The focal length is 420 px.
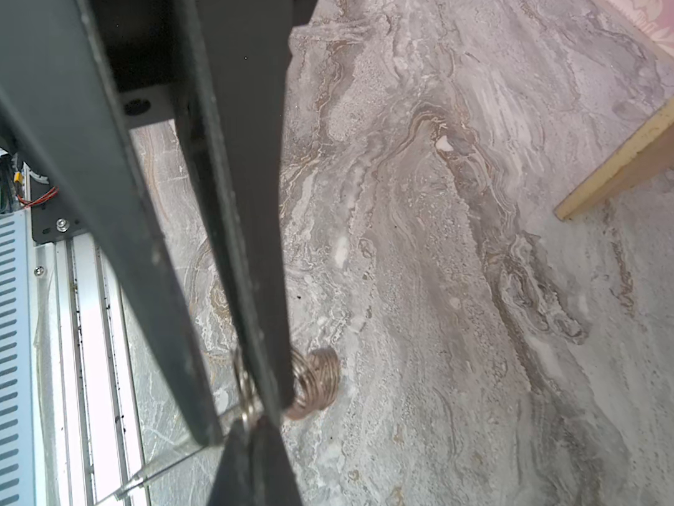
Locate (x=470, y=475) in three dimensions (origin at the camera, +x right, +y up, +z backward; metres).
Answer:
(0.099, -0.162, -0.384)

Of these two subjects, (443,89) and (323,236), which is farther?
(443,89)

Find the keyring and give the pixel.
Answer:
[315,384]

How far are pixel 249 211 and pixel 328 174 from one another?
1.369ft

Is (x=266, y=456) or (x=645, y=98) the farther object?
(x=645, y=98)

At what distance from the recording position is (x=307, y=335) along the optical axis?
40.7cm

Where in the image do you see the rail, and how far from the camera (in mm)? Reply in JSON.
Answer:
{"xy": [96, 354], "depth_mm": 372}

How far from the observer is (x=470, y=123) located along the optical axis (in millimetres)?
529

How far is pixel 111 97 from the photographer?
56 mm

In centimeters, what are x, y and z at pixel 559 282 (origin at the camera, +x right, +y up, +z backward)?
(20.5, -2.2, -46.0)

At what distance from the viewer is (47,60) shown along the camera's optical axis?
0.051m

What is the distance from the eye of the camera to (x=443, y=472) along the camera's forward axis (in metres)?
0.381

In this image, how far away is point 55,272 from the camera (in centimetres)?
39.4

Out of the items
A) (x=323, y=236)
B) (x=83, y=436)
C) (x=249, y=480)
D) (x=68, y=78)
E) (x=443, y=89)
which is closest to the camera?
(x=68, y=78)

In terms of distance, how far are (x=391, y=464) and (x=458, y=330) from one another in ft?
0.411

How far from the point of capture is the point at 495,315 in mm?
439

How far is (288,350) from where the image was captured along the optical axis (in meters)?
0.077

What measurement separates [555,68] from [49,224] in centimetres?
63.8

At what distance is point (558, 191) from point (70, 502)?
542mm
